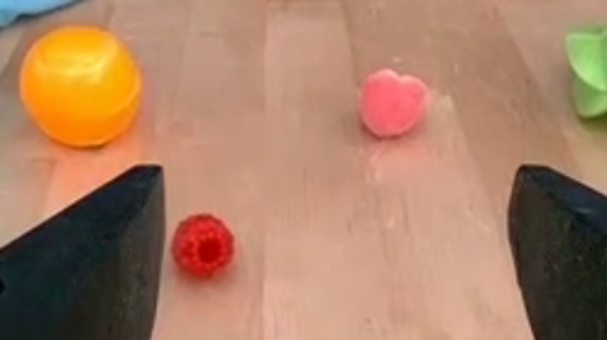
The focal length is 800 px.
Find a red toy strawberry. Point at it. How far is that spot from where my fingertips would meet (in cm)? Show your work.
Where the fingertips would meet: at (345, 205), depth ≈ 11.0 cm
Red toy strawberry: at (201, 238), depth ≈ 29.4 cm
Ahead = object depth − fingertip depth = 29.4 − 11.0 = 18.4 cm
Right of the fingertips ≈ -3.6 cm
Down from the fingertips ≈ 4.5 cm
Straight-line distance = √(ahead² + right² + down²) = √(18.4² + (-3.6)² + 4.5²) = 19.3 cm
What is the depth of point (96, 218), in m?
0.087
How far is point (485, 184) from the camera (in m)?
0.349
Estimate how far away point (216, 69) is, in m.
0.428
